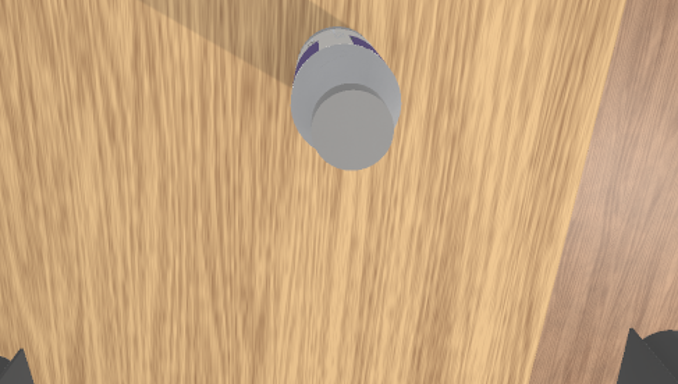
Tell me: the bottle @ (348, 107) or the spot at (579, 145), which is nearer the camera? The bottle @ (348, 107)
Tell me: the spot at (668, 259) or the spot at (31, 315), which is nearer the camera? The spot at (31, 315)
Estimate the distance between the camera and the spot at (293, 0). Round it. 0.32 m
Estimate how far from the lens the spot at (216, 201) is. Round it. 0.36 m
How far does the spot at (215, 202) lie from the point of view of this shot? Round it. 0.36 m
